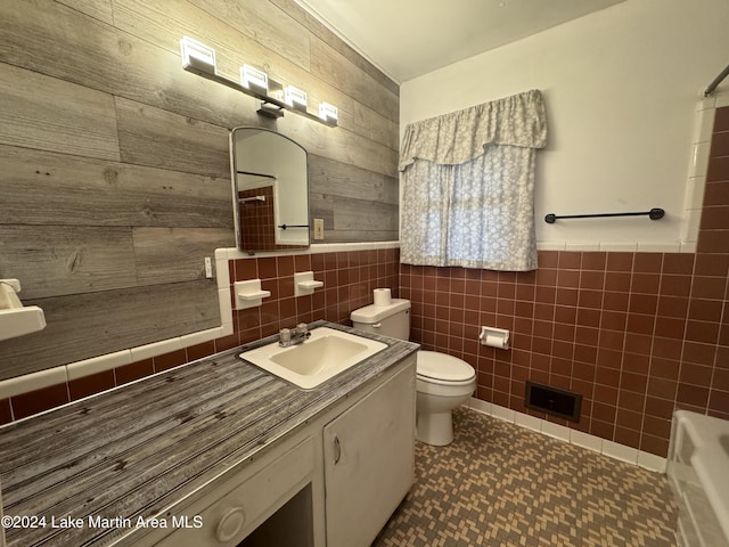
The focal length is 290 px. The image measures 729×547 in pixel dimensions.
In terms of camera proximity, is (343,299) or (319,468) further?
(343,299)

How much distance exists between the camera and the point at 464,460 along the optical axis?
5.52ft

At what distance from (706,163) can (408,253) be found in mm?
1602

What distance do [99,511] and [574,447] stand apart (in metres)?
2.27

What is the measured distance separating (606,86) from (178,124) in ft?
6.94

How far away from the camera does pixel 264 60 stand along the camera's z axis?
1.34 metres

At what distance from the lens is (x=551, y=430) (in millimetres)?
1868

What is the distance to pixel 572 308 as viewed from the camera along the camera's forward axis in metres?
1.74

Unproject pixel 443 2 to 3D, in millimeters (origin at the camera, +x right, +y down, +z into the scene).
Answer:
(407, -1390, 1479)

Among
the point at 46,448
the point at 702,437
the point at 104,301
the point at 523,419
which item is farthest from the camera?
the point at 523,419

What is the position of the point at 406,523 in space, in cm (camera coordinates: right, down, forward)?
(19, 114, 132)

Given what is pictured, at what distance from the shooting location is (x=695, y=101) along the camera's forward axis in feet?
4.55

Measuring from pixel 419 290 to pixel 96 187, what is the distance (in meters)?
1.94

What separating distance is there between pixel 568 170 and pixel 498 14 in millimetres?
935

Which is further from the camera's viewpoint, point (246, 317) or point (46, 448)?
point (246, 317)

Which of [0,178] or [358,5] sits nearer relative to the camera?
[0,178]

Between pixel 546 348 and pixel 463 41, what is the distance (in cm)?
198

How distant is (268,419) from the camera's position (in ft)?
2.62

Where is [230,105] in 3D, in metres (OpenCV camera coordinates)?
(-0.57, -0.71, 1.22)

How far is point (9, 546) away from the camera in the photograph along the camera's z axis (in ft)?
1.56

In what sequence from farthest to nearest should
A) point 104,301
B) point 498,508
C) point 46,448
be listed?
point 498,508 > point 104,301 > point 46,448

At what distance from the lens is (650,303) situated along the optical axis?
154 centimetres

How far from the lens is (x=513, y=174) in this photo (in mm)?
1779
